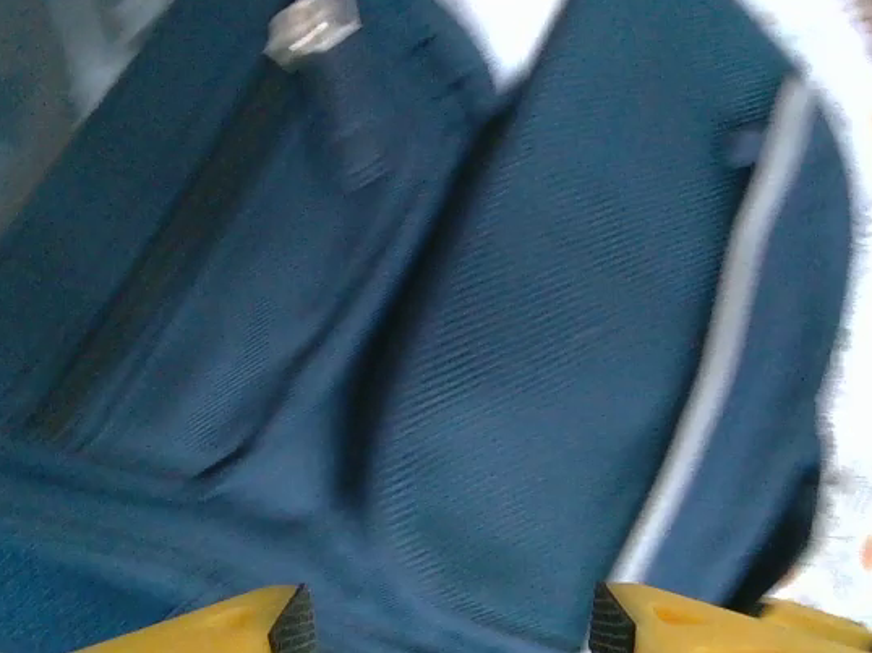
If you push the grey reflective strip seen at x=788, y=130 sideways from its right side, as seen from the camera, does it move toward the gripper or away from the gripper? Toward the gripper.
Suppose the picture is rotated 270 degrees clockwise. Is the grey reflective strip seen at x=788, y=130 then in the top or bottom half? Top.
